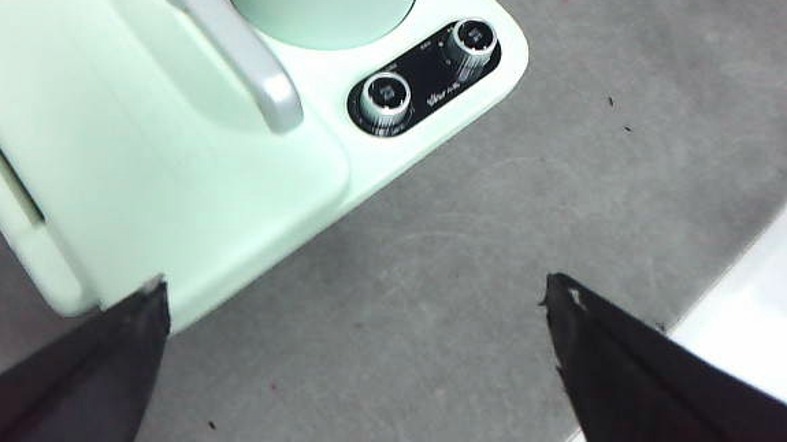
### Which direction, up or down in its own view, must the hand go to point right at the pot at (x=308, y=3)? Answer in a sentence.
To point straight at the pot at (x=308, y=3), the robot's hand shifts in its camera picture up.

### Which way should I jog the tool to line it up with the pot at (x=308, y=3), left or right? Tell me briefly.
The pot at (x=308, y=3) lies to the gripper's left.

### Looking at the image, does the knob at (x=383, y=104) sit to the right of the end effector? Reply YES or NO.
YES

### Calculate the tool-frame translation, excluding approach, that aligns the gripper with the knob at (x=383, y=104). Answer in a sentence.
It's 16 mm to the right and 49 mm down in the gripper's frame.

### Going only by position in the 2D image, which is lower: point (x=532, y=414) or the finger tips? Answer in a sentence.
Point (x=532, y=414) is lower in the 2D image.

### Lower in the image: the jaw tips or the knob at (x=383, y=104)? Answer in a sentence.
In the image, the jaw tips appear lower than the knob at (x=383, y=104).

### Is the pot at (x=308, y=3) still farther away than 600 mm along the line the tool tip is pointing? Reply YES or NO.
NO

